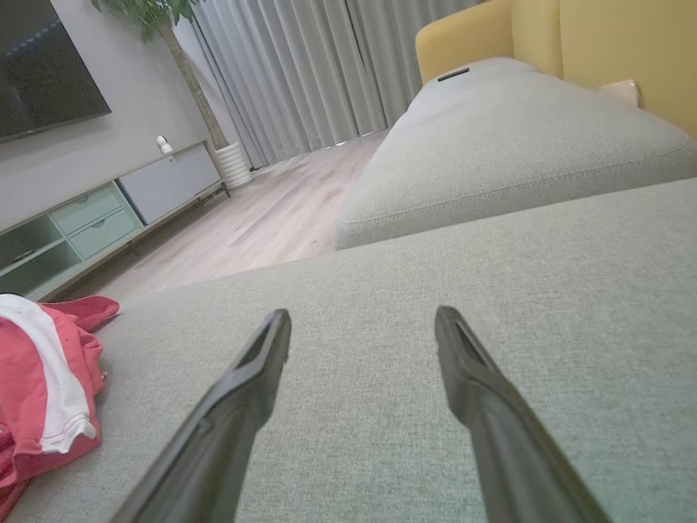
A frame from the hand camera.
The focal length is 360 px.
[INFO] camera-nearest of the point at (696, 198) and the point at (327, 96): The point at (696, 198)
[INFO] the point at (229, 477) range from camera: 6.3 centimeters
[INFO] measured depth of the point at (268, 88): 371.2 centimeters
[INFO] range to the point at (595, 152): 48.2 centimeters
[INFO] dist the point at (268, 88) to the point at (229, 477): 412.2 centimeters
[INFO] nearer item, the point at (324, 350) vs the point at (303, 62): The point at (324, 350)
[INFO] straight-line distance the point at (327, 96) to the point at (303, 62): 36.3 centimeters
